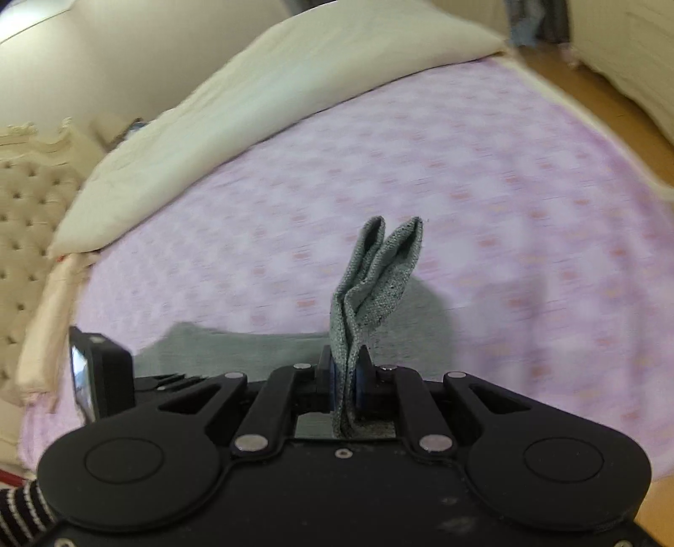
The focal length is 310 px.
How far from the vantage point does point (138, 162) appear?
1.008 metres

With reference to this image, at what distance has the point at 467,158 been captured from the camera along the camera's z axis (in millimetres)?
419

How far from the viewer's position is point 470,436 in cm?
6.5

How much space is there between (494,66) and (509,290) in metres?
0.617

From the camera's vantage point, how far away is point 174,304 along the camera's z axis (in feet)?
1.716

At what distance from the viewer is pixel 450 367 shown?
28.2 centimetres

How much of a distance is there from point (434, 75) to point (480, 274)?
559 millimetres

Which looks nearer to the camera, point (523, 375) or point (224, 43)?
point (523, 375)

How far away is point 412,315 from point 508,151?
30.1 centimetres

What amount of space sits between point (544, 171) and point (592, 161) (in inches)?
3.70

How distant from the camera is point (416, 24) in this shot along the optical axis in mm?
627

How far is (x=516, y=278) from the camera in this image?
297 mm

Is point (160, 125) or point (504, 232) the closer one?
point (504, 232)

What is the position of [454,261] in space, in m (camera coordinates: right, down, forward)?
(0.127, -0.024, 0.344)

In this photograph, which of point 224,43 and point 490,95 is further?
point 224,43

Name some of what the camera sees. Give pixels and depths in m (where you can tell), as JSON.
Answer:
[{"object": "striped sleeve", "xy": [21, 509]}, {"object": "cream duvet", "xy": [269, 80], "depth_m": 0.783}, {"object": "pants", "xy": [375, 269]}, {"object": "tufted headboard", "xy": [25, 202]}]

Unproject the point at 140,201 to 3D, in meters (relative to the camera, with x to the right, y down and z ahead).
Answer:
(-0.639, -0.254, 0.809)

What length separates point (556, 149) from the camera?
0.367m
